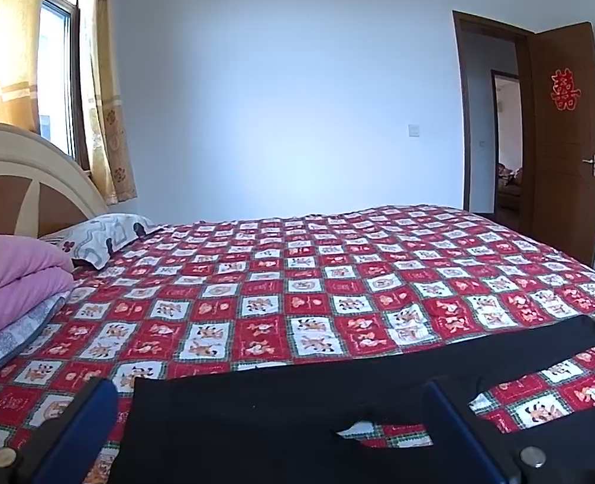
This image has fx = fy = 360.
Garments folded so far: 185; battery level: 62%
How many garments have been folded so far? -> 185 garments
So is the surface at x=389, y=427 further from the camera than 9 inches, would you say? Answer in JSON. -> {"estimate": true}
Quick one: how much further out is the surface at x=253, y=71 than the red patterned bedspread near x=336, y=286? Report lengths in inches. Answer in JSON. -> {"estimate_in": 54.6}
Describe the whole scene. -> This is a bedroom with a large bed covered in a red and white checked spread with cartoon-like pictures. A dark garment lies across the front of the bed, and a patterned pillow and folded pink bedding are on the left. Behind it are a plain pale wall, a window with yellowish curtains, and an open brown door with a red decoration.
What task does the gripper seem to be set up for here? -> Handling or folding black clothing
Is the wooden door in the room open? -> Yes, the wooden door stands open.
